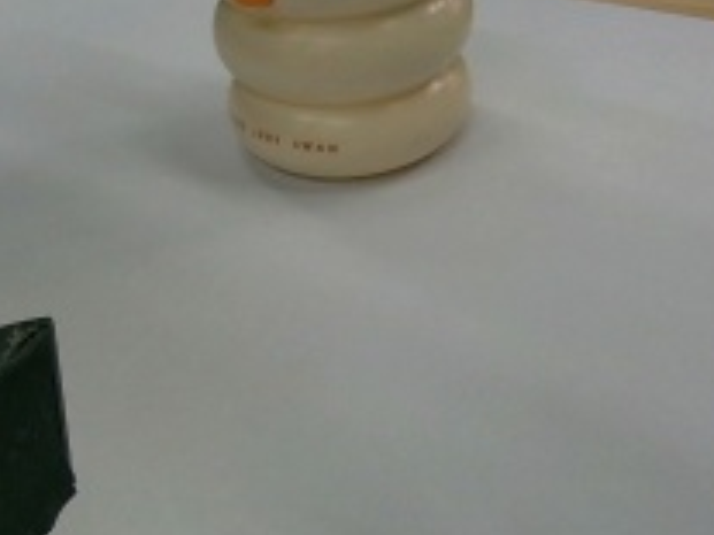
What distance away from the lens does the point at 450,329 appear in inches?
9.24

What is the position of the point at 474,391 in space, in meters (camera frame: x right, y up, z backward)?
(0.033, -0.036, -0.214)

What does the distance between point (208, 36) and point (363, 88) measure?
199mm

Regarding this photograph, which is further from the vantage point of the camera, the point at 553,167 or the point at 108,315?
the point at 553,167

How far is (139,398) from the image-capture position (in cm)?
22.2

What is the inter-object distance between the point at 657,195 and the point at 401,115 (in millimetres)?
99

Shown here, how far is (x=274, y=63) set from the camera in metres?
0.270

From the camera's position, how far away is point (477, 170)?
0.998 ft

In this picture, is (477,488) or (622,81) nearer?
(477,488)

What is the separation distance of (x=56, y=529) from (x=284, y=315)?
0.309 ft

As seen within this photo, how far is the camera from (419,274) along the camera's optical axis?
0.257 meters

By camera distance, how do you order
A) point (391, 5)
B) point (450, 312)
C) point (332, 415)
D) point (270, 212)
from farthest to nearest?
point (270, 212) → point (391, 5) → point (450, 312) → point (332, 415)

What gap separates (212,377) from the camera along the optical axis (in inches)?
8.92

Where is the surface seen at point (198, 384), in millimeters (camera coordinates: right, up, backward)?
(-48, -36, -224)

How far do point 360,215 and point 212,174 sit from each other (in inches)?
2.89

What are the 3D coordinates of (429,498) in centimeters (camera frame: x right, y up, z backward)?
(1.8, -5.9, -18.8)

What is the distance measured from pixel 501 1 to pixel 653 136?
169 mm

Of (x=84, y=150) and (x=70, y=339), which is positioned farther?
(x=84, y=150)

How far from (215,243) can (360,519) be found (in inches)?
5.15

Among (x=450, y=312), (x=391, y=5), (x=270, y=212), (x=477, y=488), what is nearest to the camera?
(x=477, y=488)

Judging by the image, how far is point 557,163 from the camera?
304 millimetres

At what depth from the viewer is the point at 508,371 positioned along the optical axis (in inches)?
8.63

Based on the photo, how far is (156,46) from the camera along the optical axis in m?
0.435
